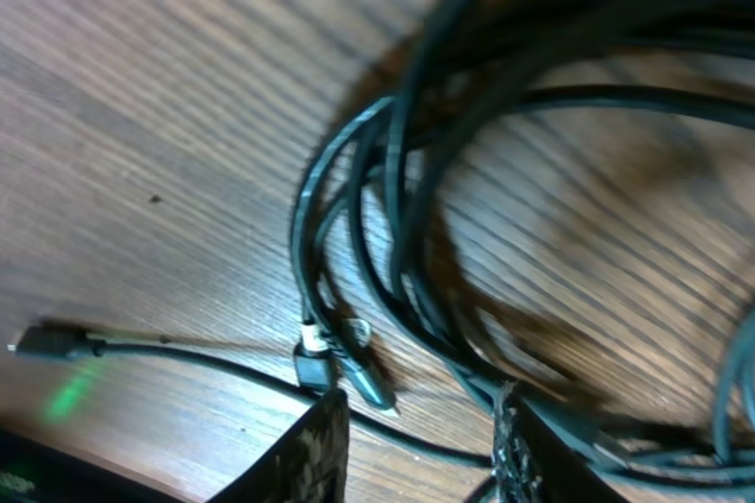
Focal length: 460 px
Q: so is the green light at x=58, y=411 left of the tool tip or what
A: Yes.
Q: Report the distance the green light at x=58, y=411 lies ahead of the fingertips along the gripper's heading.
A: Around 11.4 cm.
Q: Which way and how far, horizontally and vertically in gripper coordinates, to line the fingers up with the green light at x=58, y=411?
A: 20.3 cm left / 11.7 cm down.
